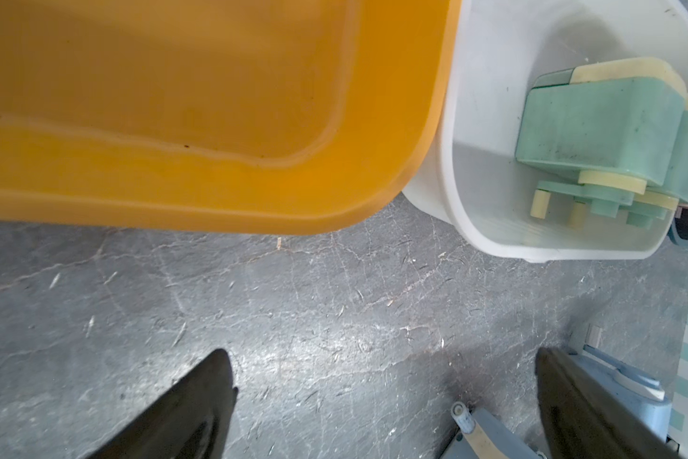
up-down alignment to the white bin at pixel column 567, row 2, tool frame: up by 0.097 m
tool tip to the white bin along axis: 0.182 m
the white bin sideways distance from gripper: right by 0.126 m
